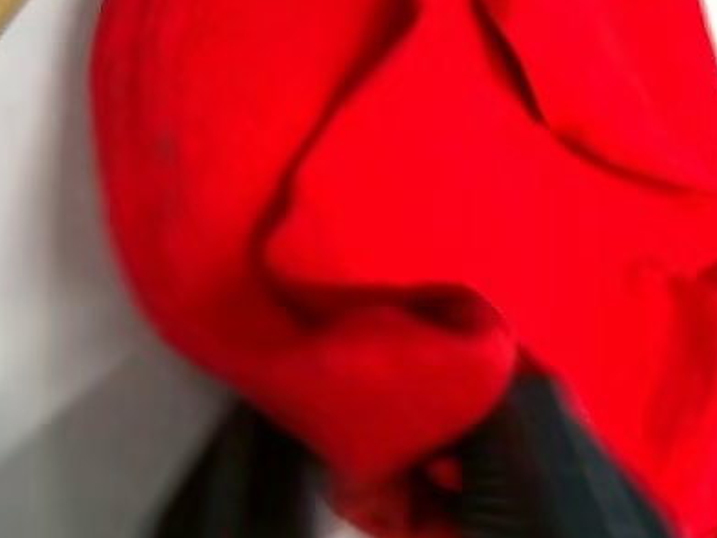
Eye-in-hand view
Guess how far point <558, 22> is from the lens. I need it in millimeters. Approx. 138 mm
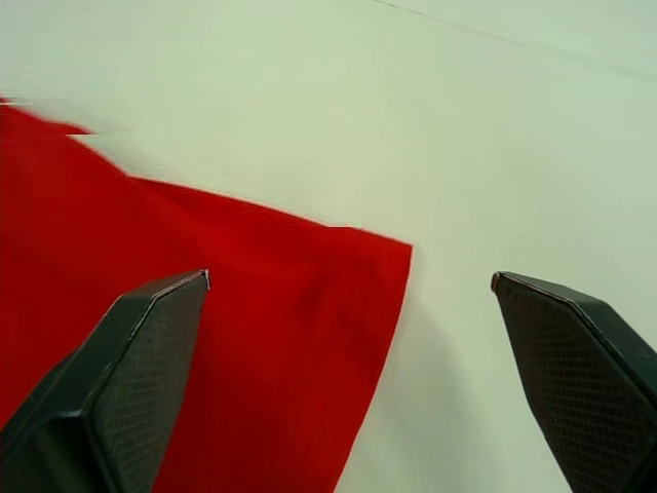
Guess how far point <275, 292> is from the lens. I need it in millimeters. Approx. 127 mm
